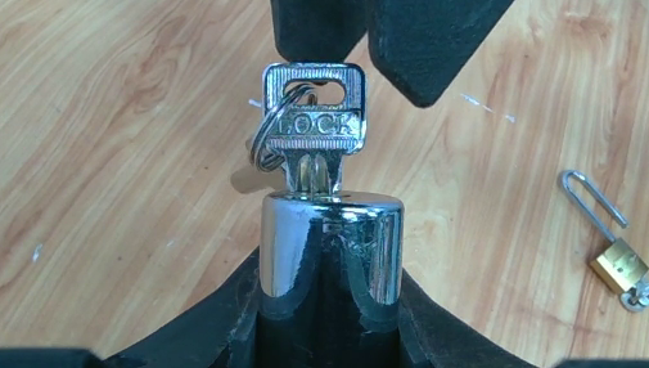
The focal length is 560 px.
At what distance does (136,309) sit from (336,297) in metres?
0.220

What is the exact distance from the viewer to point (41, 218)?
0.293 meters

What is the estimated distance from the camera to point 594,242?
357mm

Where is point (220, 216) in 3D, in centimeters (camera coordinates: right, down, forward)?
(-5.9, 1.9, 31.4)

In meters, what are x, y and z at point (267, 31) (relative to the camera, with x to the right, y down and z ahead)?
(-0.039, -0.105, 0.384)

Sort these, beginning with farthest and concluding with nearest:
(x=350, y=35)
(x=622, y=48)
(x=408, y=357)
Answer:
(x=622, y=48) > (x=350, y=35) > (x=408, y=357)

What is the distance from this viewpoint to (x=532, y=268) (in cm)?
33.8

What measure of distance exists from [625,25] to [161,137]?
39.3cm

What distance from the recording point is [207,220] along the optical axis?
0.311m

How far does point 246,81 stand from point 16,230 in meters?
0.160

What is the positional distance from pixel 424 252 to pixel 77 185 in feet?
0.658

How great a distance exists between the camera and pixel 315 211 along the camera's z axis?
0.291ft

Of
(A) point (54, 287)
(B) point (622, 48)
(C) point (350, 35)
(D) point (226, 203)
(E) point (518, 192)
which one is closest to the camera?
(C) point (350, 35)

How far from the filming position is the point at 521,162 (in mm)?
375

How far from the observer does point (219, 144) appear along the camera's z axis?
33.6 centimetres

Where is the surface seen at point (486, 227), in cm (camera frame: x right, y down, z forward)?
(10.1, 2.7, 34.6)

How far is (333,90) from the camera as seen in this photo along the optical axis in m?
0.099

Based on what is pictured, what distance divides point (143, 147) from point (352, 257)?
0.263m

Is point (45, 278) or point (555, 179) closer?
point (45, 278)

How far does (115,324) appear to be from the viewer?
276 mm

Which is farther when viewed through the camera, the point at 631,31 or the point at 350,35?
the point at 631,31

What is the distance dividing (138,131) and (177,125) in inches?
0.92
